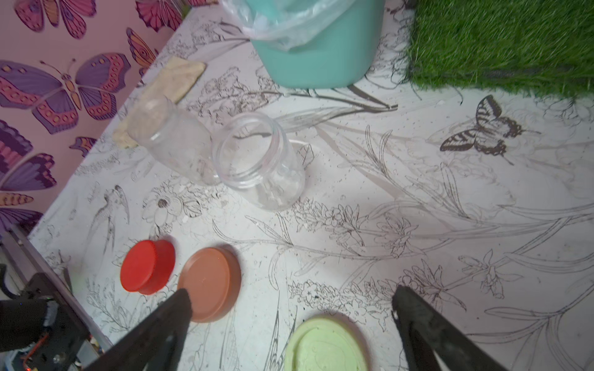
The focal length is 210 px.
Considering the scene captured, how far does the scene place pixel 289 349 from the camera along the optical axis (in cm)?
21.1

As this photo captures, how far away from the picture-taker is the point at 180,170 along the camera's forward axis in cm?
28.8

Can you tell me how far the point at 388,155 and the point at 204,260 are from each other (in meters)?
0.271

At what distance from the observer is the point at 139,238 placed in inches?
13.86

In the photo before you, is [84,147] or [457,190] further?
[84,147]

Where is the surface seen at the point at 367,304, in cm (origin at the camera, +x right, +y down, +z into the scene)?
(7.8, 11.8, 21.5)

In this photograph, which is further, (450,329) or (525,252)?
(525,252)

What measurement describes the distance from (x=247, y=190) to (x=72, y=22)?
66.2cm

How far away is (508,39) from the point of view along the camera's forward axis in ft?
0.812

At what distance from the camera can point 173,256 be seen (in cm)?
31.2

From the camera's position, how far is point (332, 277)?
235 mm

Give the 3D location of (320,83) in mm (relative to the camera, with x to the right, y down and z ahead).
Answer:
(45, -144, 327)

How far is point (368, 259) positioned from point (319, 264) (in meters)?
0.054

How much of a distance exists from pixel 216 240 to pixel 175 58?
0.474 m

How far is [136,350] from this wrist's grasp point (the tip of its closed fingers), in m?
0.058

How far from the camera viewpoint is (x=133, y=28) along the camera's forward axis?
1.956ft

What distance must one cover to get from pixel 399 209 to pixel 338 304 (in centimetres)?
12.0

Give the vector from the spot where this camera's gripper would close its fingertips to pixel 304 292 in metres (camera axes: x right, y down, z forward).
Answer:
(0.013, 0.068, 0.144)

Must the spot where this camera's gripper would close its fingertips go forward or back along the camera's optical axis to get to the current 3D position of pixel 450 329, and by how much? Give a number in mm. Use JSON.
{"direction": "back", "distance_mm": 26}

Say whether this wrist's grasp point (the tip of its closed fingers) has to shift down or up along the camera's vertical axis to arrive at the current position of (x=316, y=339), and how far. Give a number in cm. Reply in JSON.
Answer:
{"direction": "down", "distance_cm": 10.0}

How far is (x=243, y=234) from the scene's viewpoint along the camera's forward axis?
0.292m

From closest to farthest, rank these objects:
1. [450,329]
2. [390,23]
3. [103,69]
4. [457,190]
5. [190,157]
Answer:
[450,329], [457,190], [190,157], [390,23], [103,69]

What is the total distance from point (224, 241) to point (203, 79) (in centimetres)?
36.1

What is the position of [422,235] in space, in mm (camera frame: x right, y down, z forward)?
(140, 53, 223)

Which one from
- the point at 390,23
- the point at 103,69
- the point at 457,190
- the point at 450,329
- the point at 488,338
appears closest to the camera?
the point at 450,329

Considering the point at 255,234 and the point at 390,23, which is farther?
the point at 390,23

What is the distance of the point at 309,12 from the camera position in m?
0.219
